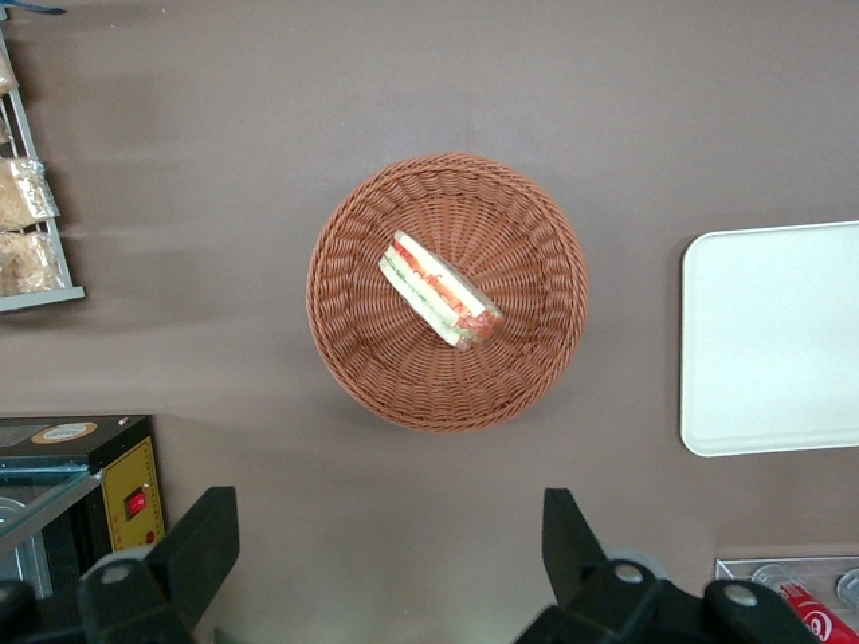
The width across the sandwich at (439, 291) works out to 0.05 metres.
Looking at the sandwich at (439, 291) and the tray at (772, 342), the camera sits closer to the sandwich.
